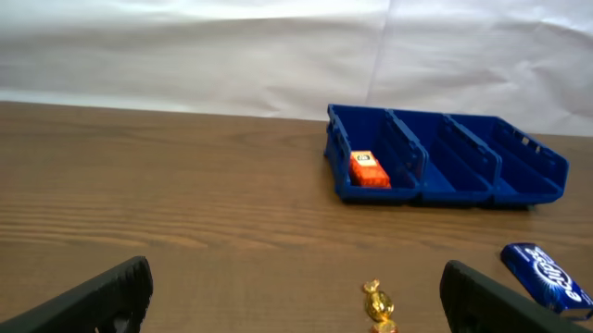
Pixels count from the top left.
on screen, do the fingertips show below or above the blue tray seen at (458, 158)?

below

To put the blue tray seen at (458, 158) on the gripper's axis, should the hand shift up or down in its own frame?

down

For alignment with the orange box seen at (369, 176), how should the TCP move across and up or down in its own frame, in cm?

8.2 centimeters right, then 10.5 centimeters down

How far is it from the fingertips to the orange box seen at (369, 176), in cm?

approx. 30.0 centimeters

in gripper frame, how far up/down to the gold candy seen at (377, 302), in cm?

15.5 centimeters down

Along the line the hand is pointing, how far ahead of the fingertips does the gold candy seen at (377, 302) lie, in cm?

approx. 12.1 centimeters

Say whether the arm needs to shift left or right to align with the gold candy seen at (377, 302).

right

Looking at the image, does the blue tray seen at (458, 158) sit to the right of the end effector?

yes

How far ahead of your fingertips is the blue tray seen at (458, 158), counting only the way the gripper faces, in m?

approx. 0.346 meters

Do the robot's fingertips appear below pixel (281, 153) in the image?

yes

